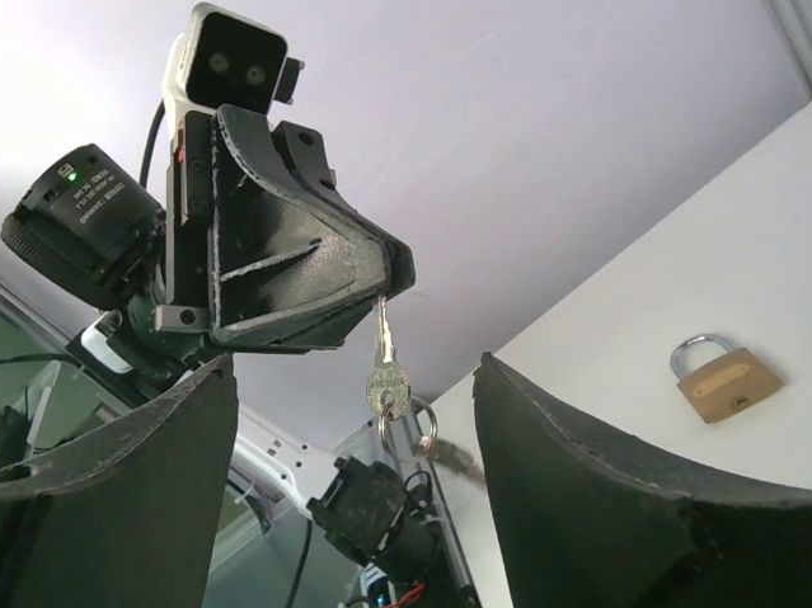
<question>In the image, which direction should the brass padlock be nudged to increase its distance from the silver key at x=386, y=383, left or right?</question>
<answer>Right.</answer>
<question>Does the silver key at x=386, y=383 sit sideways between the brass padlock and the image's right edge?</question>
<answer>No.</answer>
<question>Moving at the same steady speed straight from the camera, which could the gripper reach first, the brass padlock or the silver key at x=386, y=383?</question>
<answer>The silver key.</answer>
